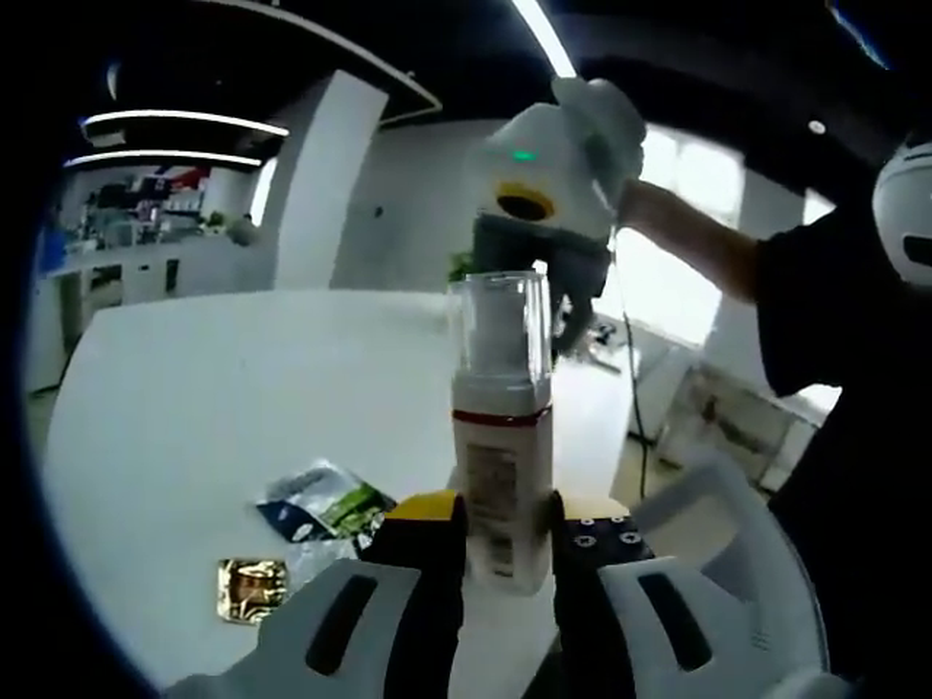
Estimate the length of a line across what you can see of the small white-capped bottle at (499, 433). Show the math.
True span ~ 2.8 cm
Endpoints: (455, 433), (551, 433)
Apparent span = 551 - 455 = 96 px
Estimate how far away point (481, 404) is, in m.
0.081
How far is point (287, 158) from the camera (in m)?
1.758
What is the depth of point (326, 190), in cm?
208.3
